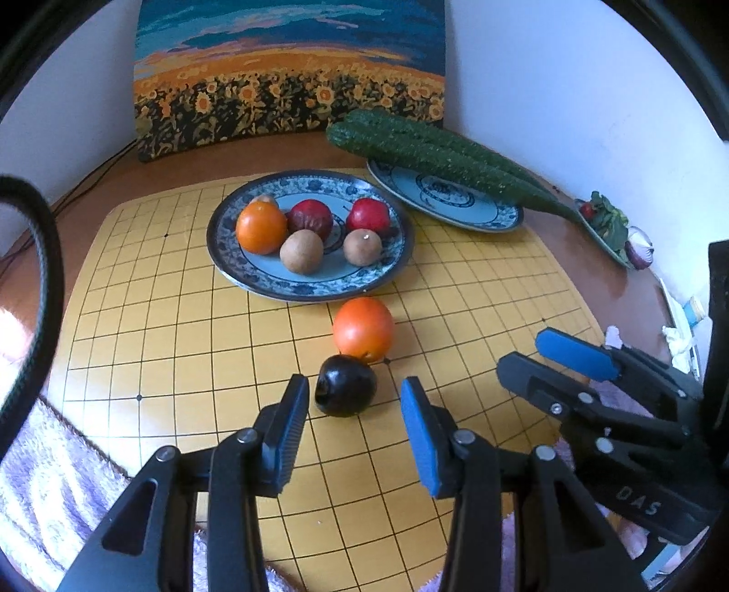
[request] What would you say the width of the round glossy black fruit at pixel <345, 391> is?
A: 120mm
B: 25mm
C: 55mm
D: 12mm
[reply] B: 25mm
[request] checking depth order, the sunflower painting or the blue-patterned plate at pixel <262, 274> nearer the camera?
A: the blue-patterned plate
B: the sunflower painting
[reply] A: the blue-patterned plate
[request] What's the camera's distance to the round glossy black fruit at pixel <345, 391>?
A: 43mm
B: 69mm
C: 112mm
D: 181mm
[reply] C: 112mm
